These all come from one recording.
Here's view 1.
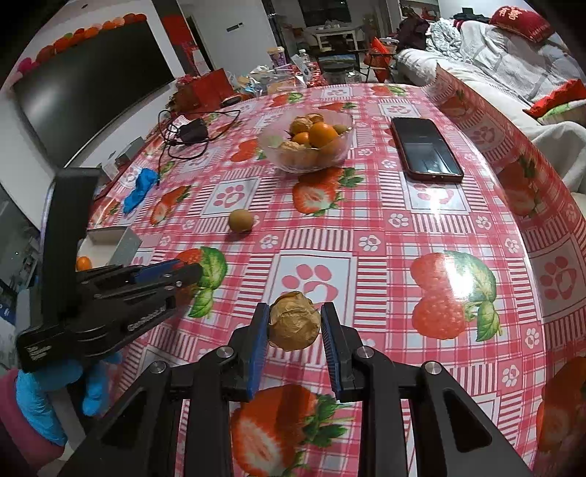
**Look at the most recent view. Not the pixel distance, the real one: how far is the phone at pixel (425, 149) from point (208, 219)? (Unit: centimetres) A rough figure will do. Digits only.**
29

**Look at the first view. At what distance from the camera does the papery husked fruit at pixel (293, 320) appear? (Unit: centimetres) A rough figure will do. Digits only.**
10

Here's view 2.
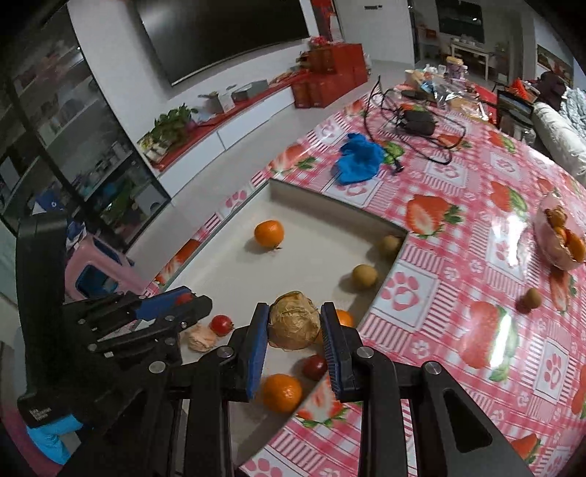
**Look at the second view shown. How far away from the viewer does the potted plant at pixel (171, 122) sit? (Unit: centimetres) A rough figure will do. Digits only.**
121

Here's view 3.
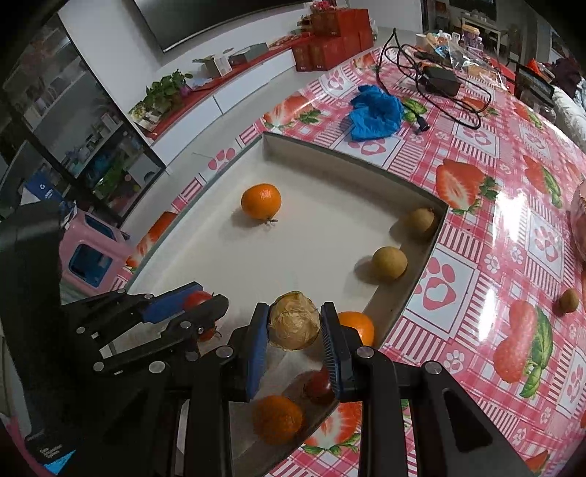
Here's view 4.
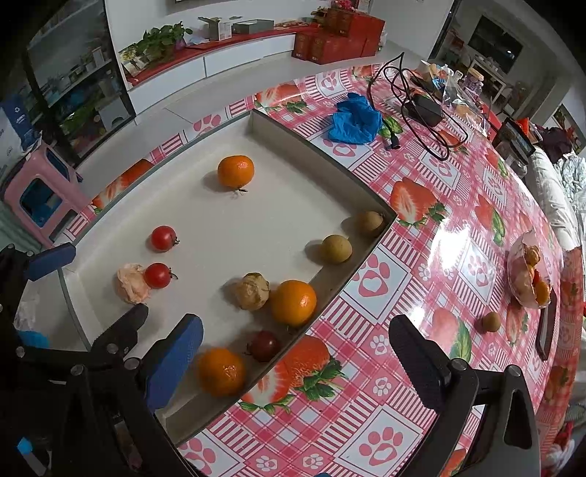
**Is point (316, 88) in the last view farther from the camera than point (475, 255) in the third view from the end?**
yes

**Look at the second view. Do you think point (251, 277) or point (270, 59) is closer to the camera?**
point (251, 277)

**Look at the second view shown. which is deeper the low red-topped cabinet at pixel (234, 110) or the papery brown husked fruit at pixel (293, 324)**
low red-topped cabinet

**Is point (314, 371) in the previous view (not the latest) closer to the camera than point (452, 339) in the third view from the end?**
yes

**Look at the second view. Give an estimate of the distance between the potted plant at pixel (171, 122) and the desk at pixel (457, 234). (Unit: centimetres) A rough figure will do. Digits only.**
168

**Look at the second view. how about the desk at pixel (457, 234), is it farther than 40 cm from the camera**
no

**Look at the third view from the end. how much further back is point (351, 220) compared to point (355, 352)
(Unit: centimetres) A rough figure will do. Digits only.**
19

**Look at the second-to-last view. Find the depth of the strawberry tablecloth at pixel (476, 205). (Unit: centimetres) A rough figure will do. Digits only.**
17

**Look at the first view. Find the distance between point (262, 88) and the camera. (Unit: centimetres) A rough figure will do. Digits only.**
74

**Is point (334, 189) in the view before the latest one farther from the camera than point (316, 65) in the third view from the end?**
no

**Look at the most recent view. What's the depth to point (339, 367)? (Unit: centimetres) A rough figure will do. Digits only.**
17

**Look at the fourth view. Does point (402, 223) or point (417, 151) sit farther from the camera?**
point (417, 151)

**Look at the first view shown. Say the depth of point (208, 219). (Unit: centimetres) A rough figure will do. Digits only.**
27

